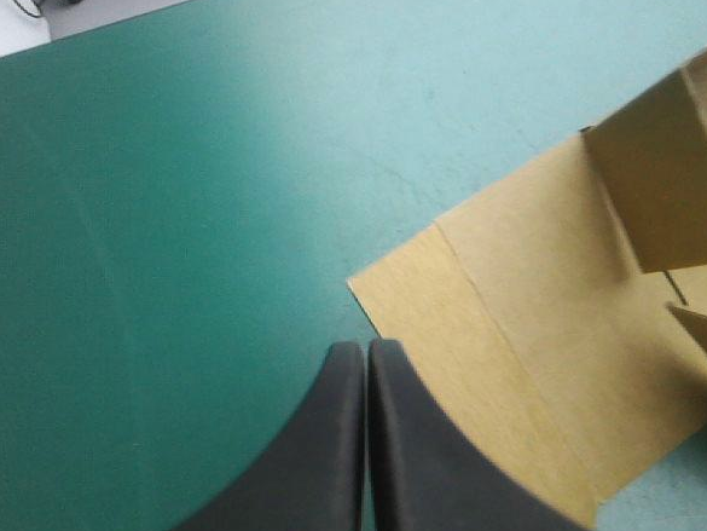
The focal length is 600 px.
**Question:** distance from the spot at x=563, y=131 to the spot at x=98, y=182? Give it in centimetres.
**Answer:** Roughly 36.0 cm.

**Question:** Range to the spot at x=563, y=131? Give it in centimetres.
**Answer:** Roughly 45.9 cm.

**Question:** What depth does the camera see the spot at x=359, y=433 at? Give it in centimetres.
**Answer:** Roughly 9.8 cm.

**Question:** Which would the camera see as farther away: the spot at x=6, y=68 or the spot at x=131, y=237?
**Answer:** The spot at x=6, y=68.

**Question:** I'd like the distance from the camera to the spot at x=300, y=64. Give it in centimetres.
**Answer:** Roughly 49.9 cm.

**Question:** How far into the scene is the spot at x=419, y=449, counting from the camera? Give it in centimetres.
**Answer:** Roughly 8.0 cm.

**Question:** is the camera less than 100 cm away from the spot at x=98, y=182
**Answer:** Yep.

